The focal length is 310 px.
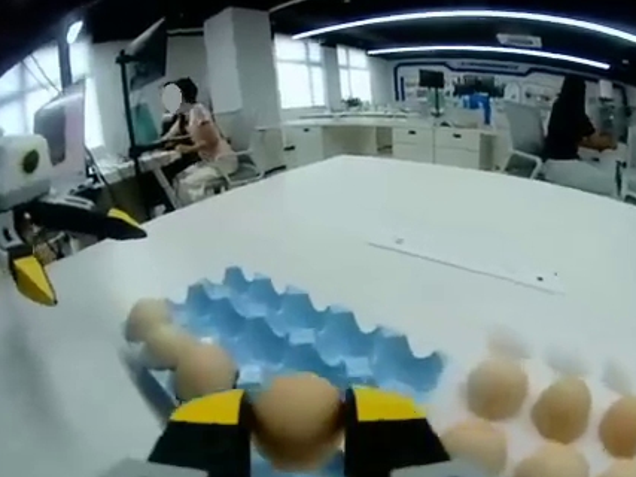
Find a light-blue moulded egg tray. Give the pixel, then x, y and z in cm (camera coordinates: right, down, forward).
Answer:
[310, 339], at (-0.5, 7.0, 21.0)

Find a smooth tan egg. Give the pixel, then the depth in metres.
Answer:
(297, 415), 0.095 metres

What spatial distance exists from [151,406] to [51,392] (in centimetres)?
11.8

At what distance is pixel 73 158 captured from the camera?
51.5cm

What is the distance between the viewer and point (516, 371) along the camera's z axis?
5.70 inches

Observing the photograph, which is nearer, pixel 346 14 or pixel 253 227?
pixel 253 227

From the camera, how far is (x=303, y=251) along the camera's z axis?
42.5 cm

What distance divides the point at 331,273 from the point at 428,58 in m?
7.254

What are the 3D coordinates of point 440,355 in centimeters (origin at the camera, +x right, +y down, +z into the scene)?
(8.5, 8.0, 19.3)

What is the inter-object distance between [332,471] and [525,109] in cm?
245.4

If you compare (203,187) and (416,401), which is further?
(203,187)

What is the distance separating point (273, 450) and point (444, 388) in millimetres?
119

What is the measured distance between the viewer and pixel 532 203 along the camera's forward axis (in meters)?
0.553

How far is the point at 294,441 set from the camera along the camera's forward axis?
0.297 feet

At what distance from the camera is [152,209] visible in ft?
6.359

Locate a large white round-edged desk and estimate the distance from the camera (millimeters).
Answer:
[383, 227], 480 millimeters

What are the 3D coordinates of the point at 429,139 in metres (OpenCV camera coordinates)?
(0.940, -0.826, 2.406)

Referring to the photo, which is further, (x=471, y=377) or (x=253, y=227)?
(x=253, y=227)

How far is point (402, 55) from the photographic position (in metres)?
6.120

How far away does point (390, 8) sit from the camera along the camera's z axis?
157.49 inches
